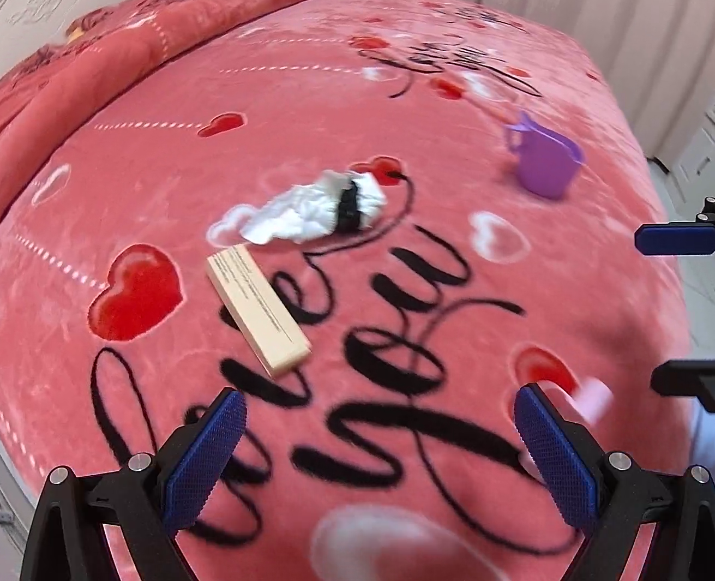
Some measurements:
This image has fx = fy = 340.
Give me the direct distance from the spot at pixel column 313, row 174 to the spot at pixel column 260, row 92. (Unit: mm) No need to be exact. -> 219 mm
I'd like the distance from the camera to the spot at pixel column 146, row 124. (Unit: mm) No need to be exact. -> 367 mm
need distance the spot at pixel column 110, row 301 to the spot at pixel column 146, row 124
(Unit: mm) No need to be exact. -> 308 mm
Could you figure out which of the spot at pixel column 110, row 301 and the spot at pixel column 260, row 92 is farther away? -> the spot at pixel column 260, row 92
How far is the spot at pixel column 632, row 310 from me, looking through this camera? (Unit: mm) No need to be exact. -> 208 mm
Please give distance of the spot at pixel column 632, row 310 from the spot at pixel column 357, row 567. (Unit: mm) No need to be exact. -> 272 mm
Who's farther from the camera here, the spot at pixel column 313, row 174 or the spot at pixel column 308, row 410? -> the spot at pixel column 313, row 174
